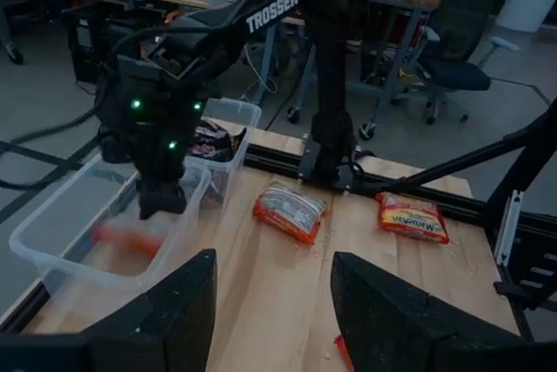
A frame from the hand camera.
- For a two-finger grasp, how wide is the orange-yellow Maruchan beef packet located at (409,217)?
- The width of the orange-yellow Maruchan beef packet located at (409,217) is 12.6 cm.
